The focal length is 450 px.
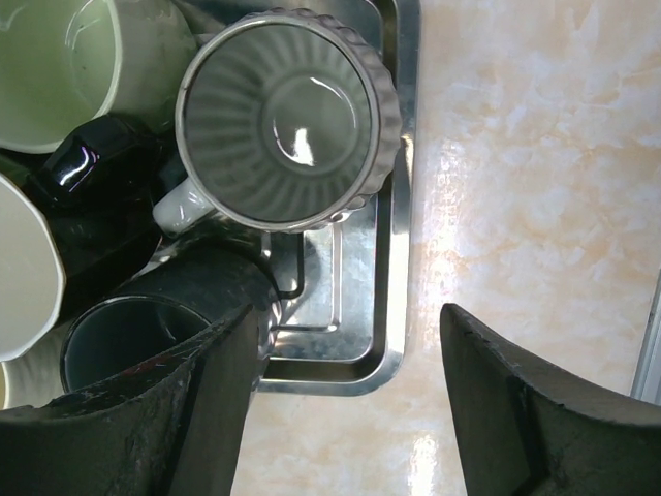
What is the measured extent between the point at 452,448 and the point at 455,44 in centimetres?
26.3

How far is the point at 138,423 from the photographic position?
6.7 cm

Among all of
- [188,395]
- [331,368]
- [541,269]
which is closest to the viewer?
[188,395]

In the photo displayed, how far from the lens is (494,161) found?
0.253m

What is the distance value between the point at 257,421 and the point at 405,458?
0.357ft

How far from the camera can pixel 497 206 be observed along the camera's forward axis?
0.260 m

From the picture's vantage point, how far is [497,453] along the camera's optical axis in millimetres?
89

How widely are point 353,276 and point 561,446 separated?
0.221 meters

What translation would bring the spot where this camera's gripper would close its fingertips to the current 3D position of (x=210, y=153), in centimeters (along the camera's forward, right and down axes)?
(7.1, -6.4, -6.7)

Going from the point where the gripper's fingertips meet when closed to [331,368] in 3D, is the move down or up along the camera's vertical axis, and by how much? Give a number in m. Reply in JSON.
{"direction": "down", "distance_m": 0.059}

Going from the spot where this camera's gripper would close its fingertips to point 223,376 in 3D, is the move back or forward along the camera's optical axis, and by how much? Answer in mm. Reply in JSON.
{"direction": "back", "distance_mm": 41}

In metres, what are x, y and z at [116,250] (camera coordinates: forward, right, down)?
(0.213, -0.099, 0.001)

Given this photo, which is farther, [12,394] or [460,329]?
[12,394]

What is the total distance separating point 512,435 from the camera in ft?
0.264

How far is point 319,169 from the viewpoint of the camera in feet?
0.848

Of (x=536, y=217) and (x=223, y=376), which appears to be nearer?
(x=223, y=376)

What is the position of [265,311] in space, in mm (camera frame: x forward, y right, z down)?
(257, -36, 36)

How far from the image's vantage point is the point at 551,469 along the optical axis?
0.065 m

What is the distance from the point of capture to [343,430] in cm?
31.4

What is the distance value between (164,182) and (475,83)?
0.623 feet

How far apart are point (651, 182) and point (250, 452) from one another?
1.045 feet

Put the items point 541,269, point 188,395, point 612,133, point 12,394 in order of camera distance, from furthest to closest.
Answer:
1. point 541,269
2. point 612,133
3. point 12,394
4. point 188,395

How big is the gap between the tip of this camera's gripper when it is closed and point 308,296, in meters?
0.143

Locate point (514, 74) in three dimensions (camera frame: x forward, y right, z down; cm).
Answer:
(23.9, 10.2, -9.6)

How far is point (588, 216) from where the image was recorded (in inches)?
10.04

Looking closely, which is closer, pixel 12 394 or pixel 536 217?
pixel 12 394

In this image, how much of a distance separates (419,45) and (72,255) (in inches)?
7.74
